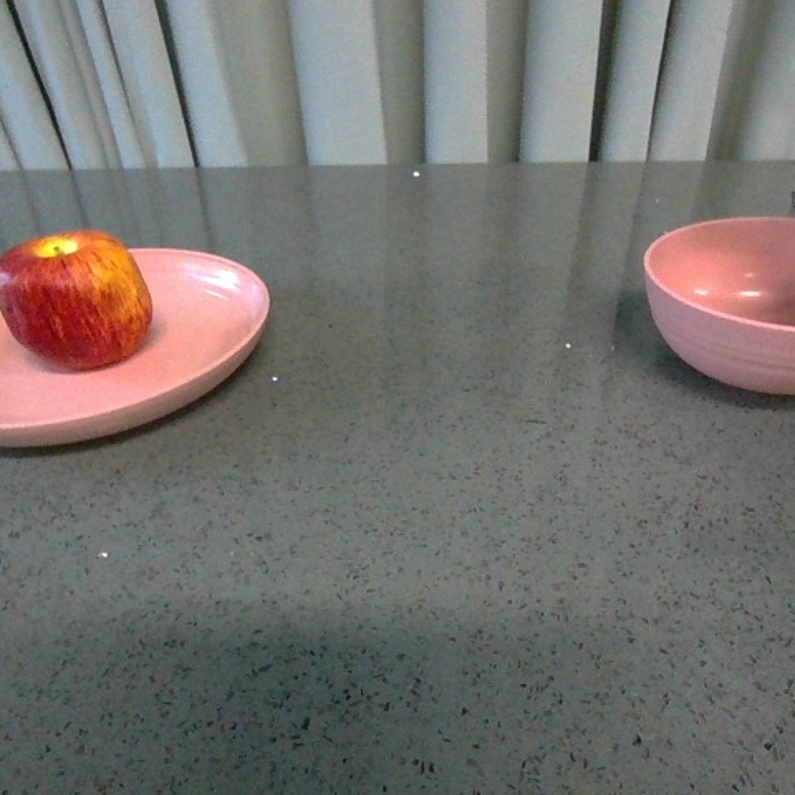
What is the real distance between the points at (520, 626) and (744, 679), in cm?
7.2
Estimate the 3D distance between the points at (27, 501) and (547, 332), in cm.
28.8
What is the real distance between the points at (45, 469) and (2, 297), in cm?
9.2
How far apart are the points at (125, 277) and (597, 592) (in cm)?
27.0
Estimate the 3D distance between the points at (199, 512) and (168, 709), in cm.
8.5
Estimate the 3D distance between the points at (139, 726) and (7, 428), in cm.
19.5
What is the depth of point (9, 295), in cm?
31.2
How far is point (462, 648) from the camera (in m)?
0.22
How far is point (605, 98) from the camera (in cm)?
70.0
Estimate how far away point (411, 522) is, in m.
0.26
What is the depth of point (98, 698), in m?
0.20
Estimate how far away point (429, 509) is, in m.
0.27
